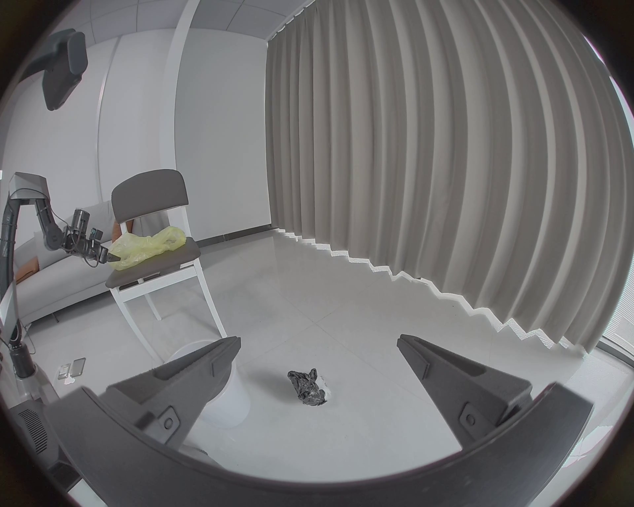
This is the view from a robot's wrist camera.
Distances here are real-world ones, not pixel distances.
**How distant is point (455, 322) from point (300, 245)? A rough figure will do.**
About 154 cm

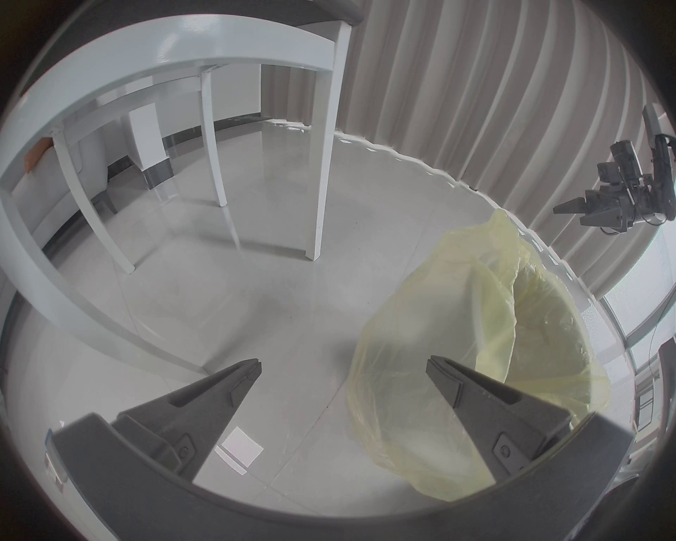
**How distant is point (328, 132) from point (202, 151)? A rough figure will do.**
About 114 cm

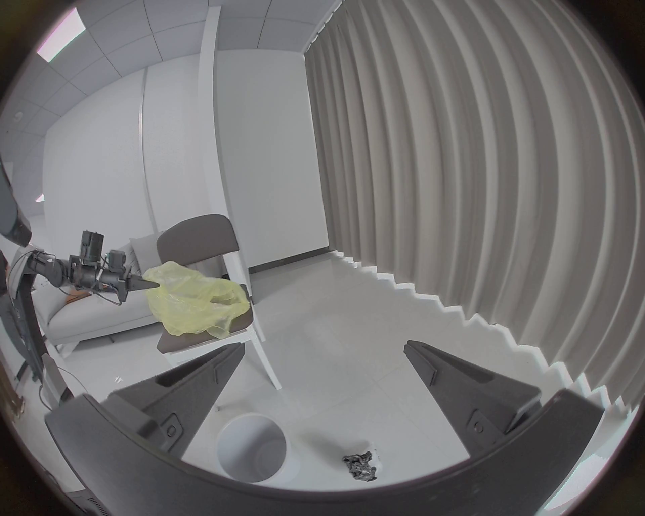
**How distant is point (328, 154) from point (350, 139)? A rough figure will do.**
About 44 cm

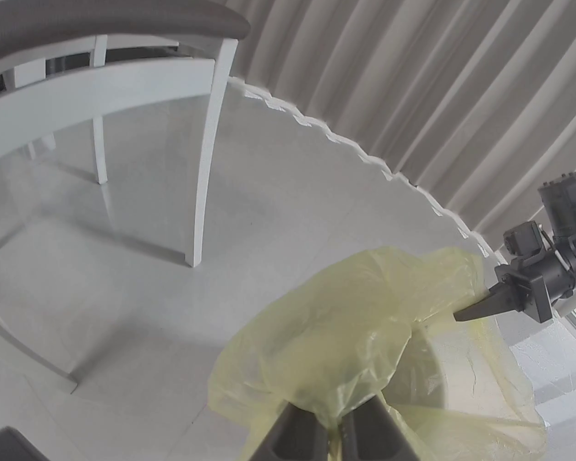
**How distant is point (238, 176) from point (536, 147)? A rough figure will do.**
About 139 cm

